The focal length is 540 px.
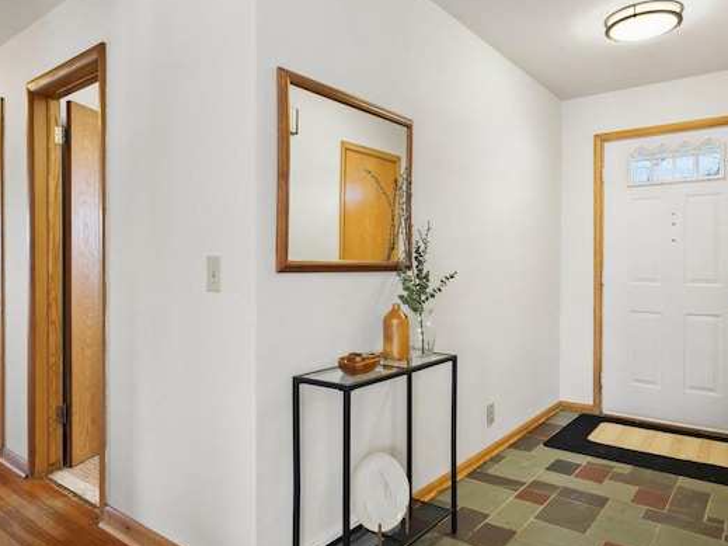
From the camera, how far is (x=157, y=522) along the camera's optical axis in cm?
208

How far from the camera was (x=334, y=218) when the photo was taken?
2.06 meters

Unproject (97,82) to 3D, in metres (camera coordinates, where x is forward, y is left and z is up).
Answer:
(2.51, 1.26, 0.90)

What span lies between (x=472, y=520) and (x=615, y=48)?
2.76 m

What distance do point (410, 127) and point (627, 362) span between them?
8.97ft

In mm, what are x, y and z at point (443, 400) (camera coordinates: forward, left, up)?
(2766, -405, -649)

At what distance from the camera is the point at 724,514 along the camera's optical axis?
254 cm

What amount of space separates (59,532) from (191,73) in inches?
77.1

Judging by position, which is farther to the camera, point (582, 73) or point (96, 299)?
point (582, 73)

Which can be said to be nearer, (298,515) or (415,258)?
(298,515)

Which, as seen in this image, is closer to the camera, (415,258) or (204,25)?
(204,25)

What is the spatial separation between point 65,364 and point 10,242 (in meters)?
0.76

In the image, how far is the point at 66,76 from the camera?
252 cm

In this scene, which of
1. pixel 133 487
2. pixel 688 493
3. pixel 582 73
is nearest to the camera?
pixel 133 487

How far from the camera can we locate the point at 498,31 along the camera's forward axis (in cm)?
297

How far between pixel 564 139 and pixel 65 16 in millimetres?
3496

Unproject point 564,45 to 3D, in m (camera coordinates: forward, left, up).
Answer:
(3.18, -1.17, 1.33)

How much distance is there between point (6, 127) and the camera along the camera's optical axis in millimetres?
2994

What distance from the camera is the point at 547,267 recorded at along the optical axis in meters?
4.06

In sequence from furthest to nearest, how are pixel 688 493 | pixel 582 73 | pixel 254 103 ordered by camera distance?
1. pixel 582 73
2. pixel 688 493
3. pixel 254 103

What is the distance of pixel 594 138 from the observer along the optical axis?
4167 mm

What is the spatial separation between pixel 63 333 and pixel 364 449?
179 centimetres

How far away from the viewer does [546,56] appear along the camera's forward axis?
3.36 meters
